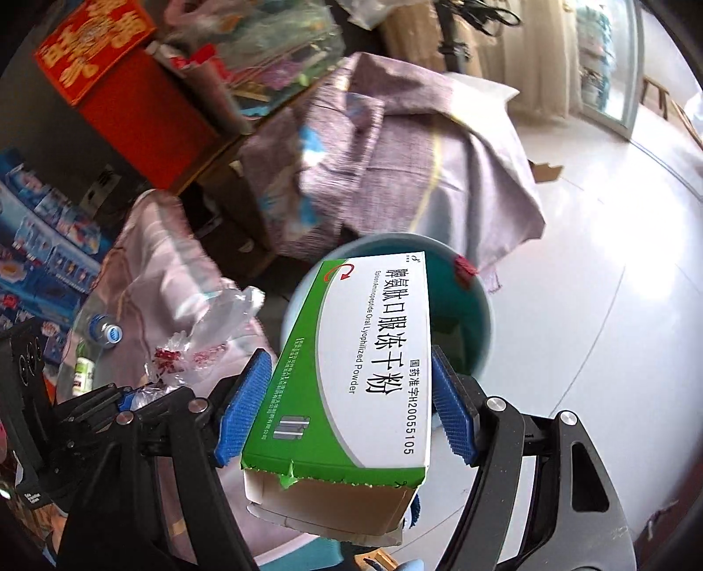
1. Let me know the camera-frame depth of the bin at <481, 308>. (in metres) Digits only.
0.244
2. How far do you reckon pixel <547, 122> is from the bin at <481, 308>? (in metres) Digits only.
1.271
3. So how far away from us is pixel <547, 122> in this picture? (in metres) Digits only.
0.836
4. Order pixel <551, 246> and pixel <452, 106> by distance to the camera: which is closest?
pixel <452, 106>
